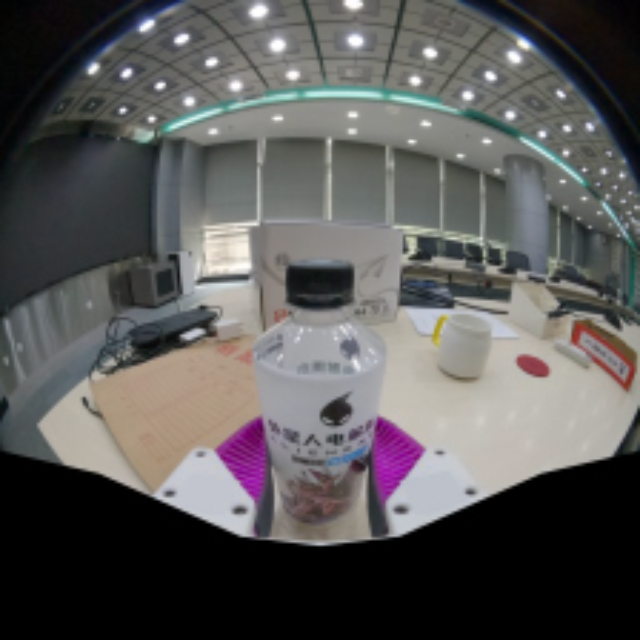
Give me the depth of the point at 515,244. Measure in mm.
That's 3515 mm.

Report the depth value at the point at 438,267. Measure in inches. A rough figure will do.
Approximately 70 in.

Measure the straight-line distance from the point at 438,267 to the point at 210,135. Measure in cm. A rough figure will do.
Looks like 463 cm.

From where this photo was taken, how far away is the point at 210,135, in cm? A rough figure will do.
Around 340 cm.

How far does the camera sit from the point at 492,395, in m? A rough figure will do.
Roughly 0.29 m from the viewpoint.

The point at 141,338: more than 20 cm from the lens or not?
Yep

